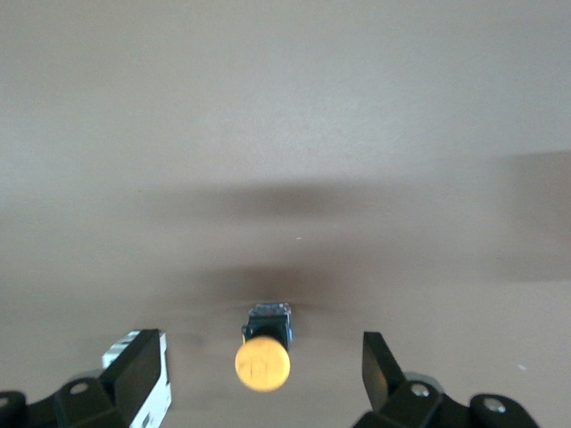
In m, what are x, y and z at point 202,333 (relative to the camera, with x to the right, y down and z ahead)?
(-0.077, 0.108, 0.315)

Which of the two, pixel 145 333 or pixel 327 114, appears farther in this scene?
pixel 327 114

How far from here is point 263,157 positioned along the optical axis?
0.29 m

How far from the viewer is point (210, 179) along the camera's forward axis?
29.4 cm

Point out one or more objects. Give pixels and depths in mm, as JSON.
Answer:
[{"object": "yellow button", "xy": [263, 361], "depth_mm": 238}]

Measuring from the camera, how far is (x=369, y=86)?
279 millimetres

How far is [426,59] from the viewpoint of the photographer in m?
0.27

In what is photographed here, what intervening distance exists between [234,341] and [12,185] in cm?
24.1

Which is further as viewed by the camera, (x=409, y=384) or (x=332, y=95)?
(x=332, y=95)

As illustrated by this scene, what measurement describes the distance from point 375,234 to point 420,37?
16.3 cm

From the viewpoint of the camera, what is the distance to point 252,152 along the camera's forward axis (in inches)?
11.40

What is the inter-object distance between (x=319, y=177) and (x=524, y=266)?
0.19 meters

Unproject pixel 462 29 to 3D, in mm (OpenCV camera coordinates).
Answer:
(138, -147, 270)

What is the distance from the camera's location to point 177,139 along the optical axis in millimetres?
290

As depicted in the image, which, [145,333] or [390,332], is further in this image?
[390,332]

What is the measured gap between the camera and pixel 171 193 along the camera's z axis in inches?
11.70

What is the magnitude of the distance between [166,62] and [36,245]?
201 millimetres

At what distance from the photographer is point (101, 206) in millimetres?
301
